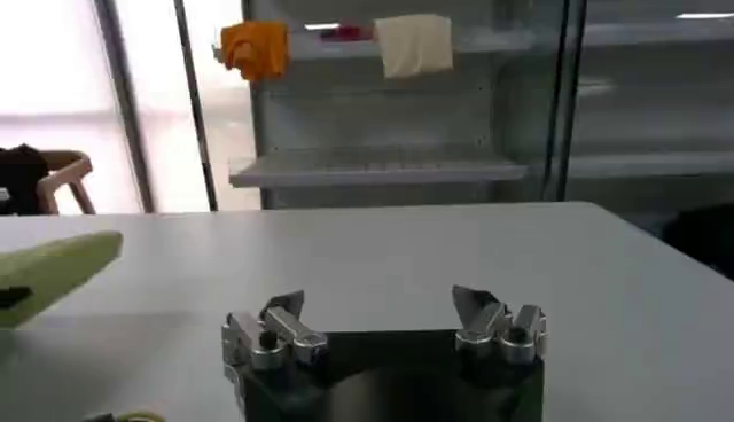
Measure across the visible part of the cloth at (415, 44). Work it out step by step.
True size ~ 18.8 cm
Edge pixels: (381, 49), (450, 40)
Size in the image = sqrt((450 - 381)**2 + (49 - 40)**2) = 70 px
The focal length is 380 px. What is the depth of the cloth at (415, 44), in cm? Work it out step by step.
Depth = focal length * true size / size in the image = 380 * 18.8 / 70 = 102.1 cm
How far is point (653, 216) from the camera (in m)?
1.431
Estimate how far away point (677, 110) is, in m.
1.384
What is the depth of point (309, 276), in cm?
40.1
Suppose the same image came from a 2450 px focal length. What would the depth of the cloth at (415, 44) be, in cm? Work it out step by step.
Depth = focal length * true size / size in the image = 2450 * 18.8 / 70 = 658.0 cm
